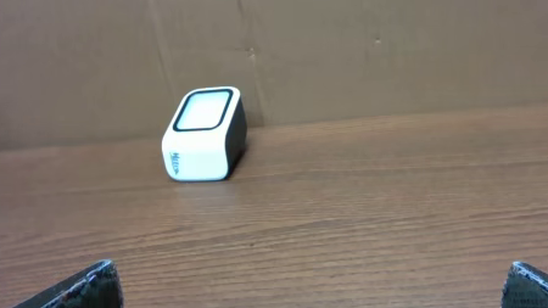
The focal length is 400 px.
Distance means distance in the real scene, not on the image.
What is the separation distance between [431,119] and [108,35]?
1.714 ft

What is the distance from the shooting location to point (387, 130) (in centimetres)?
55.9

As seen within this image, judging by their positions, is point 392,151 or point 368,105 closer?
point 392,151

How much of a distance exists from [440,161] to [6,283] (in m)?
0.485

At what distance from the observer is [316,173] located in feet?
1.621

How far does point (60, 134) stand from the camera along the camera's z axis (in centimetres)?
75.7

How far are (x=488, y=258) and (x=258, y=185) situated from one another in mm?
271

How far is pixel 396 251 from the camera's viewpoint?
350 mm

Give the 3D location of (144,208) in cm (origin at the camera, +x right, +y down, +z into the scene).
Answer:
(-15.6, 6.6, 50.0)

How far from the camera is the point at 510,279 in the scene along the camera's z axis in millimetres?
89

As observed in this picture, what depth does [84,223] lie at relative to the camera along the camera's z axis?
1.624 ft

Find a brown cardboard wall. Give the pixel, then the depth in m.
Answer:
[411,18], 0.538 m

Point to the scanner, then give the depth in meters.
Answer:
(205, 136), 0.510 meters

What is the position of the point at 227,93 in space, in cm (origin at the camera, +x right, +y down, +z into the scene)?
(-6.4, -8.6, 56.1)

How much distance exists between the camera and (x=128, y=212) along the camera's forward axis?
1.635 ft

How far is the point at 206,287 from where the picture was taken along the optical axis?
36.0 centimetres

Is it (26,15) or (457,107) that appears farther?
(26,15)

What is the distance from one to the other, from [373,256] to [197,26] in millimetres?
438
